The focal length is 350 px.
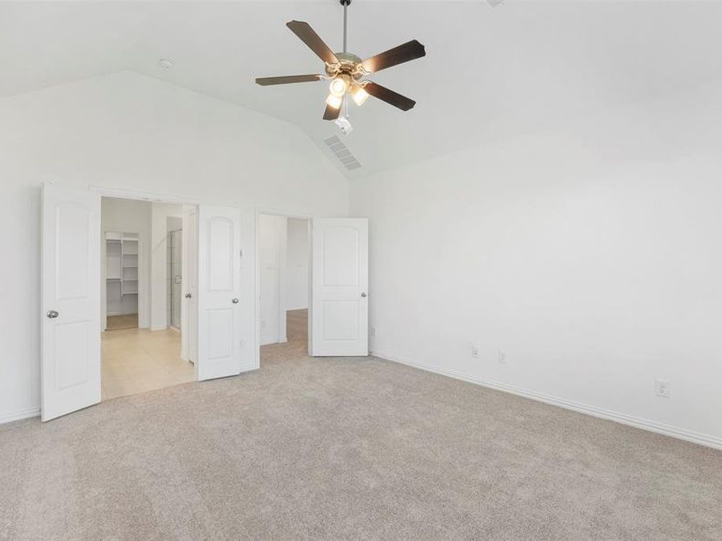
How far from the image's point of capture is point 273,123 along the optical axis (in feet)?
15.9

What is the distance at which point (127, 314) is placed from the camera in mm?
8586

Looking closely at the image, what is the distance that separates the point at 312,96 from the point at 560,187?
9.52 feet

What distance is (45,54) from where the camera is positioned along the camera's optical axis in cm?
269

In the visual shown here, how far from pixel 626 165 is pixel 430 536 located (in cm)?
325

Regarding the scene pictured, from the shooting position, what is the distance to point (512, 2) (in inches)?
95.4

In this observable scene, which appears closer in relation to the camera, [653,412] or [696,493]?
[696,493]

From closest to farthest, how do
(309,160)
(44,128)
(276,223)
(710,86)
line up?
(710,86) → (44,128) → (309,160) → (276,223)

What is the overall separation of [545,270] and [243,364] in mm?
3687

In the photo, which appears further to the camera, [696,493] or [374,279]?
[374,279]

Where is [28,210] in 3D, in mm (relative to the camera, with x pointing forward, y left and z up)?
(3189, 2946, 533)

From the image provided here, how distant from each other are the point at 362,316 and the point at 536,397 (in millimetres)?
2498

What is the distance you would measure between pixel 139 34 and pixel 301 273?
25.5ft

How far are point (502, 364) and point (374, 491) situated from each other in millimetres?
2318

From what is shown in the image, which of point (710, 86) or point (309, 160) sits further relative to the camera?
point (309, 160)

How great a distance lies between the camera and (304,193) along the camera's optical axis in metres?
5.22

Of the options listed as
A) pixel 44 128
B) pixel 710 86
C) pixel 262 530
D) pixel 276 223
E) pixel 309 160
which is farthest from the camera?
pixel 276 223

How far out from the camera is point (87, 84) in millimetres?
3483

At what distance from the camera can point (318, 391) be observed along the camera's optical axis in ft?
12.5

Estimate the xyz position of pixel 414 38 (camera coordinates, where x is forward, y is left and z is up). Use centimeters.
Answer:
(288, -44, 189)

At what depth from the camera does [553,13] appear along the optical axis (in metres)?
2.44

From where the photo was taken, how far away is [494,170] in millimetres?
3941

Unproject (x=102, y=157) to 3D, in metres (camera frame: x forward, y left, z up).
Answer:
(3.57, 2.57, 1.13)
